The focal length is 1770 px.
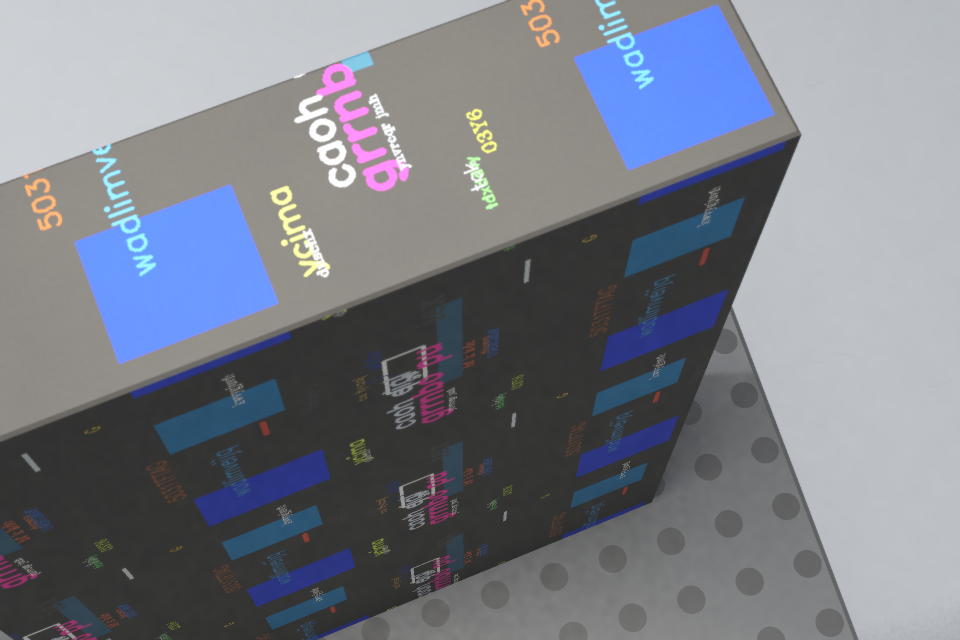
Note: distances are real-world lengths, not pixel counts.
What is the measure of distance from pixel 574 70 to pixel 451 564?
10.48 inches

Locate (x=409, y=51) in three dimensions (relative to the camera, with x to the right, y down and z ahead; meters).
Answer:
(-0.014, -0.053, 0.348)

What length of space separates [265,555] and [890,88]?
43.89 inches

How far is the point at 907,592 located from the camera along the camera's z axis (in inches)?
52.51

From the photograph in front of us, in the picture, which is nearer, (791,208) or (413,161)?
(413,161)

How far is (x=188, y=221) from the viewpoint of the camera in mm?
335

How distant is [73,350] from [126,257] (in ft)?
0.067

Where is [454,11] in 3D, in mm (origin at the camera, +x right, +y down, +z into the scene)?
(-22, -262, 1501)

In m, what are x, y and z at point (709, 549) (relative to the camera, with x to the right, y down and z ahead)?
(0.080, 0.080, 0.614)

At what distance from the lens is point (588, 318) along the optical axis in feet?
1.297

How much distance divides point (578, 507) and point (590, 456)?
62mm

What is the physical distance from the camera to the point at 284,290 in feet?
1.084

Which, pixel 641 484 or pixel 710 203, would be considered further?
pixel 641 484

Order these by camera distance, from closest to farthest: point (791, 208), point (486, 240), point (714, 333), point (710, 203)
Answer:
point (486, 240)
point (710, 203)
point (714, 333)
point (791, 208)

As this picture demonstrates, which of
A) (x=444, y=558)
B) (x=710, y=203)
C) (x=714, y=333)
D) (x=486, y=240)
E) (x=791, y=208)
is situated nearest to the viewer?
(x=486, y=240)

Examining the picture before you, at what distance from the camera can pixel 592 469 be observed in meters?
0.534

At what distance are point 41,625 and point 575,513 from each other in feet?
0.652

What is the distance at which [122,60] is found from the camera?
4.863 feet

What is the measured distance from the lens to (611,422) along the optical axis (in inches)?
19.32

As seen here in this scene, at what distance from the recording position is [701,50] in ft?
1.143

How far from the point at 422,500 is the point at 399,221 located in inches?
6.48

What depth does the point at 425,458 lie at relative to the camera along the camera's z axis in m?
0.447

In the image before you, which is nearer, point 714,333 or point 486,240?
point 486,240
